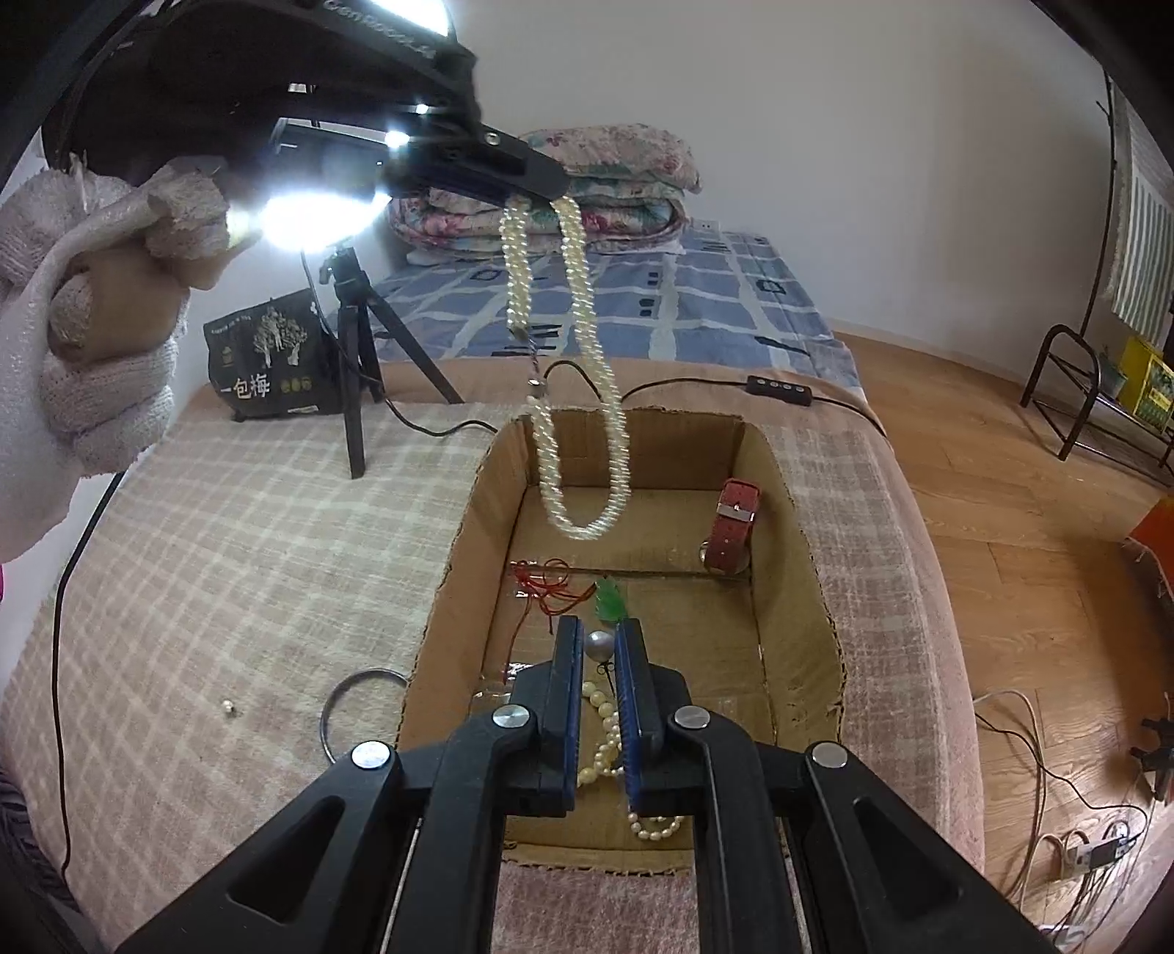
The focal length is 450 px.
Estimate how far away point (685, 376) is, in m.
0.451
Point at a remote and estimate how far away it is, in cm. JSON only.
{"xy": [780, 390], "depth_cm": 41.6}
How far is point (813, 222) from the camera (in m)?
1.118
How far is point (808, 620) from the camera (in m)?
0.192
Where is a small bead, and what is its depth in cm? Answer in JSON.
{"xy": [230, 707], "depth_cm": 20.5}
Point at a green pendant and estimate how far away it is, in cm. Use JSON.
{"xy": [610, 602], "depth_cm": 25.9}
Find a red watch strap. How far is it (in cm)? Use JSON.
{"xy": [734, 525], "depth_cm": 22.8}
